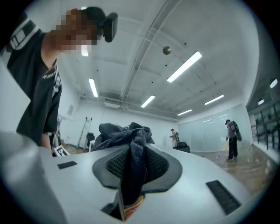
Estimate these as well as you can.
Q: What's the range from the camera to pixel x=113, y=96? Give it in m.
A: 4.138 metres.
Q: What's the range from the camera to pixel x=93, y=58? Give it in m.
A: 1.765 metres.
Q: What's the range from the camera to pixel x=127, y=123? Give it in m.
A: 4.456 metres.
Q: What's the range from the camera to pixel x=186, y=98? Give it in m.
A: 4.049 metres.
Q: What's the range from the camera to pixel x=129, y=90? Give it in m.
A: 3.448 metres.
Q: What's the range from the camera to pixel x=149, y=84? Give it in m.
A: 3.301 metres.
